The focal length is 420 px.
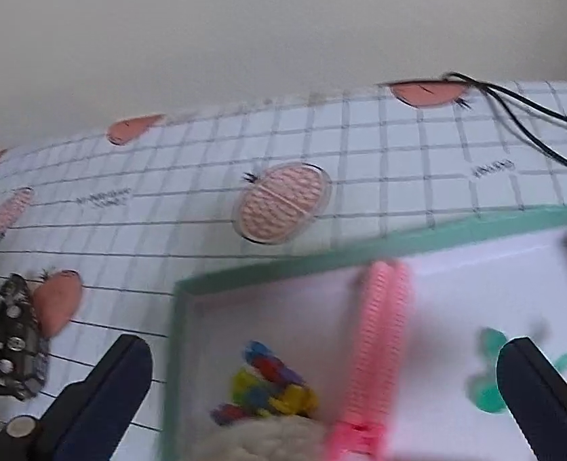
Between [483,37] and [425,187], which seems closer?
[425,187]

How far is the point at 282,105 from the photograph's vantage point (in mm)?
351

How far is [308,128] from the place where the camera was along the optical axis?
32.4cm

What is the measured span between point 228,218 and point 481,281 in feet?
0.563

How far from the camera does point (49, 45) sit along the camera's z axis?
1.323 ft

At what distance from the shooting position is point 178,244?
28.9cm

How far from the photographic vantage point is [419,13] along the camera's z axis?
1.041 ft

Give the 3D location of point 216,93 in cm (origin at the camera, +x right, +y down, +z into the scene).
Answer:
(-7.3, -14.3, 42.0)

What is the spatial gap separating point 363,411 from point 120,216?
0.821 ft

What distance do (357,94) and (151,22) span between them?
22.1cm

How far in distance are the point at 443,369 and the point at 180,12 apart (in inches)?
14.68

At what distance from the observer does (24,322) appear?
0.251 m

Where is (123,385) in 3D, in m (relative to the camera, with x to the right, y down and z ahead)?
(-0.038, 0.037, 0.090)

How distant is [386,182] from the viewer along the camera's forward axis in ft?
0.884

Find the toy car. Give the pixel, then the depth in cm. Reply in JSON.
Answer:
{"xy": [12, 349], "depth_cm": 23.4}

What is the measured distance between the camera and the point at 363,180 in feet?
0.909

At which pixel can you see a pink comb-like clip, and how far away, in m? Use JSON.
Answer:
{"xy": [378, 349], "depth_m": 0.179}

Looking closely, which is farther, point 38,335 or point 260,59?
point 260,59

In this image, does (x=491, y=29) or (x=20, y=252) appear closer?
(x=491, y=29)
